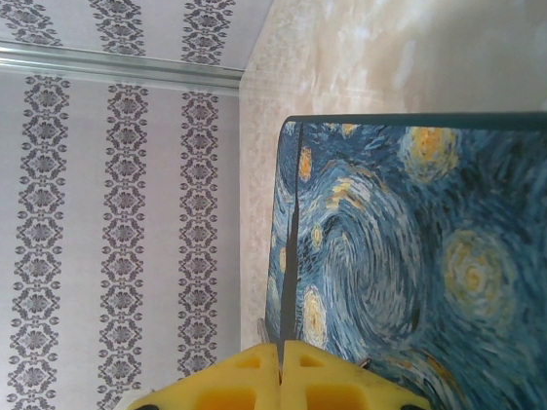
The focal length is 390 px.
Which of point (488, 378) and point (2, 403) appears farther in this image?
point (2, 403)

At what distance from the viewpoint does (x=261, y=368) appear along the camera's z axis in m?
0.077

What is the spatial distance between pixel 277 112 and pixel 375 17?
0.750ft

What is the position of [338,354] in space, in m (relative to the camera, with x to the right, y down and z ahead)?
(0.019, 0.043, 0.108)

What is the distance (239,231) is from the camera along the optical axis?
2.463 ft

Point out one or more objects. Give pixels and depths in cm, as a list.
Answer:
- box [436, 272]: 7.2 cm

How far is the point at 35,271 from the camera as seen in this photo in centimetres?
64.8

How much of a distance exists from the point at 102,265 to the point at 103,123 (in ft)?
0.852

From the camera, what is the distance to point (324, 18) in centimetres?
32.5

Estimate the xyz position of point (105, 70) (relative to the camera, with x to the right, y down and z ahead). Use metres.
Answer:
(-0.306, -0.245, 0.708)

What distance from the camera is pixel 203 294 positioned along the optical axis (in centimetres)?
71.6

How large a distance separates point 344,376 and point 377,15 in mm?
232

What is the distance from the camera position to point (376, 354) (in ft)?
0.293

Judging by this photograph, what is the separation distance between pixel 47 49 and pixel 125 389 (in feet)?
1.990

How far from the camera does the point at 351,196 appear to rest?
0.107 meters

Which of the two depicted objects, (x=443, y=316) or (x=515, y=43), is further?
(x=515, y=43)

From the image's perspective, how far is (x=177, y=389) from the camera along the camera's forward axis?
0.225 ft

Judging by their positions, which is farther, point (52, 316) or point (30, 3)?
point (52, 316)
